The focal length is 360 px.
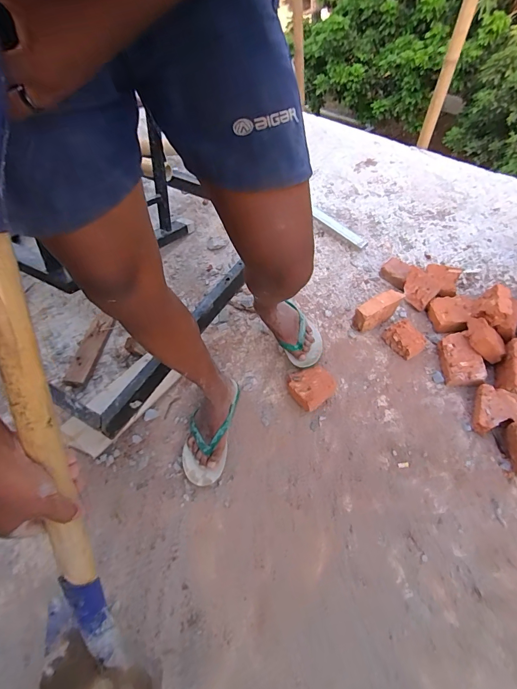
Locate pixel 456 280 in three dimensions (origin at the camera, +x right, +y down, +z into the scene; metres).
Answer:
(0.671, -0.222, 1.142)

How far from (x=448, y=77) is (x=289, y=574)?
2.482 meters

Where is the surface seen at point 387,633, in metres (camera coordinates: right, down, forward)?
(0.251, 0.545, 0.709)

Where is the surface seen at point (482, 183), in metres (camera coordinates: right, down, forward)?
(1.001, -0.727, 1.465)

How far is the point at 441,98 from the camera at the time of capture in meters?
1.894

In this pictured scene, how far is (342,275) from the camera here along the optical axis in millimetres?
1238

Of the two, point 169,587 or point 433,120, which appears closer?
point 169,587

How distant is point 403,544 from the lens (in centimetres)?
78.4

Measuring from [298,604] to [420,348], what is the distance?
0.685 m

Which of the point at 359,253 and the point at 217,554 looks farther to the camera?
the point at 359,253

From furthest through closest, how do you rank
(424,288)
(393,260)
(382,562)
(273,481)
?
(393,260), (424,288), (273,481), (382,562)

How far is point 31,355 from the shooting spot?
39.3 cm

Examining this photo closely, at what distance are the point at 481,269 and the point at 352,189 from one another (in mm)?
653

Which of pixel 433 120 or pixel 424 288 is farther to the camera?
pixel 433 120

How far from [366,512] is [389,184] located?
1.346 m

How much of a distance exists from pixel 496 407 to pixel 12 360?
99.1cm

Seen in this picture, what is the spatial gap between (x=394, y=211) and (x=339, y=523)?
1177mm

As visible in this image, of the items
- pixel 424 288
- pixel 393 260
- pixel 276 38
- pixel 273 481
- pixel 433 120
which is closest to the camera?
pixel 276 38

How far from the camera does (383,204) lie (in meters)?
1.441

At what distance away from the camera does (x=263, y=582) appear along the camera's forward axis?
781 millimetres

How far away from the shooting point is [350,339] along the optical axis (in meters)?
1.086

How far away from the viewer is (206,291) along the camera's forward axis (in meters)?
1.253

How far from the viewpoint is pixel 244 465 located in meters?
0.925
